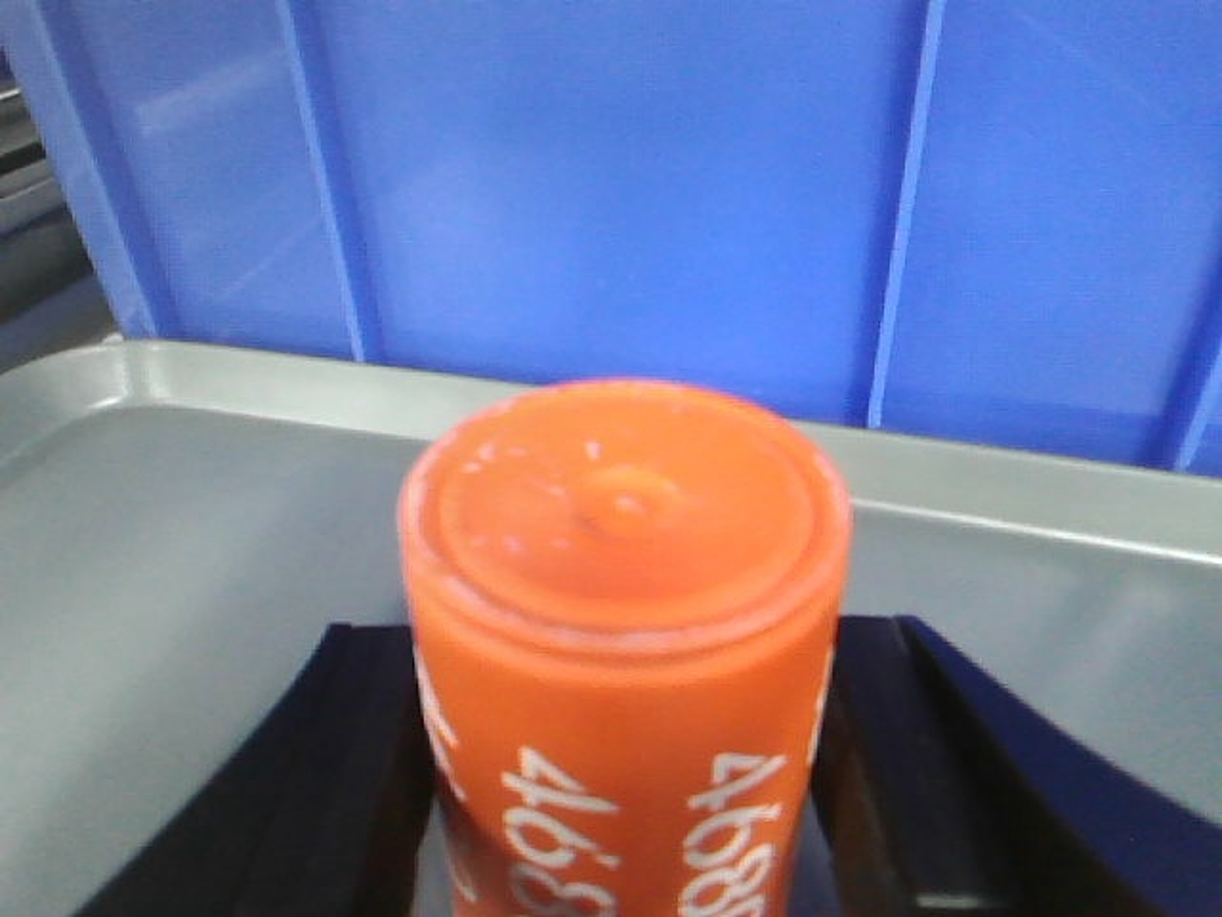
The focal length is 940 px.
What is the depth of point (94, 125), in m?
0.25
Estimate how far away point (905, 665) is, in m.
0.10
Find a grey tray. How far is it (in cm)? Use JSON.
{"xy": [197, 495], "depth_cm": 23.7}
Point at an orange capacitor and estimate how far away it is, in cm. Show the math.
Pixel: (625, 549)
Endpoints: (419, 648), (831, 648)
Size in the image = 831 - 419 = 412 px
True size: about 3.5 cm
Distance from the camera = focal length * true size / size in the image = 940 * 3.5 / 412 = 8.0 cm
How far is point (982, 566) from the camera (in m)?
0.21
